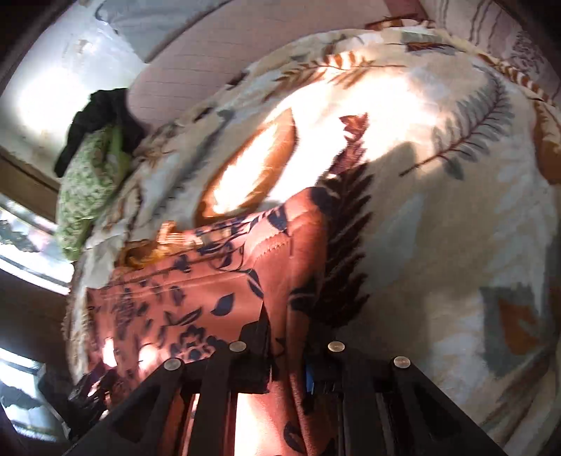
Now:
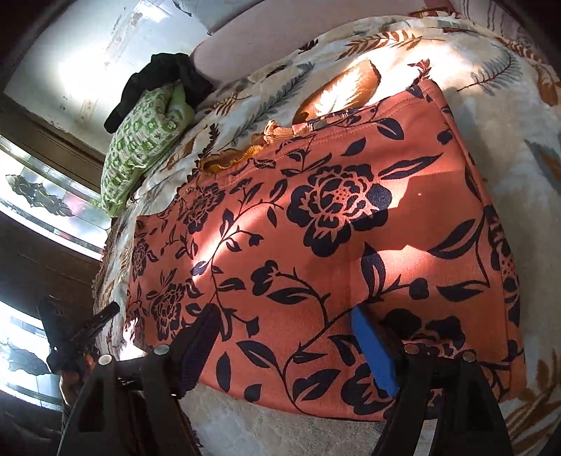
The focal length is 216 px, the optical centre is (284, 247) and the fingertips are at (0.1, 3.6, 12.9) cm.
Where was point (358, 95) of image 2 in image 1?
[263, 180]
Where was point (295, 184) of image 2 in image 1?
[171, 339]
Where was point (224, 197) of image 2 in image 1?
[134, 315]
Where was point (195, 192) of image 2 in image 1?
[119, 287]
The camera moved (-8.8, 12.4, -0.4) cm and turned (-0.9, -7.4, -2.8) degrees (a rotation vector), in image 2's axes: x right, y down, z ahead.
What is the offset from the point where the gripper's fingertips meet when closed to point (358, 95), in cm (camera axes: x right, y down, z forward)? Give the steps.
Same point in image 1: (263, 180)
Lens distortion: too large to triangulate
Depth by eye ~ 21.5 cm
Right of the camera ~ 9.5 cm
Down from the camera ~ -19.5 cm
Offset = (right, down, depth) - fingertips = (9.5, -19.5, 21.5) - (0.1, 3.6, 12.9) = (9.4, -23.1, 8.6) cm
Between the fingers? no
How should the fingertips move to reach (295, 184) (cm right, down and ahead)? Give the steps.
Same point in image 1: (171, 339)
Lens distortion: too large to triangulate
Depth by eye ~ 17.3 cm
Right of the camera ~ 0.9 cm
Down from the camera ~ -5.2 cm
Offset = (right, down, depth) - fingertips = (0.9, -5.2, 17.3) - (0.1, 3.6, 12.9) = (0.8, -8.8, 4.4) cm
Between the fingers? no
